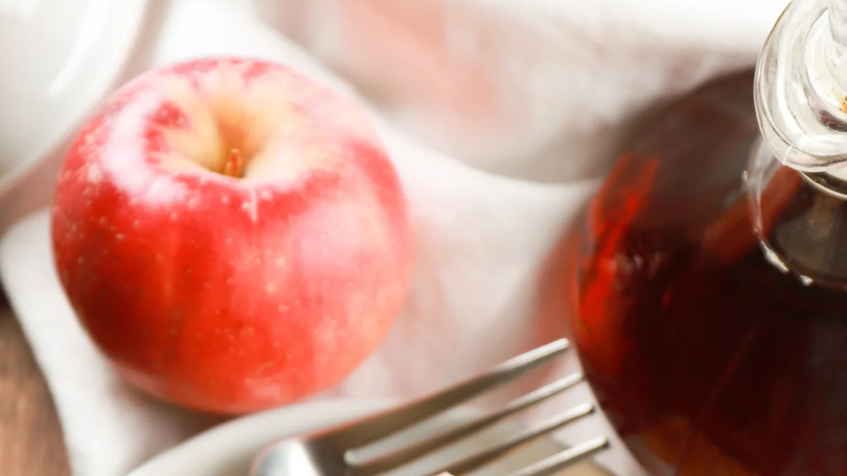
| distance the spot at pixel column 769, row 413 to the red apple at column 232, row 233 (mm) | 116 |
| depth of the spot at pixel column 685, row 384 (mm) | 445 |
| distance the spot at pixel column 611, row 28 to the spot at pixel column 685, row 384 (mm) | 80 |
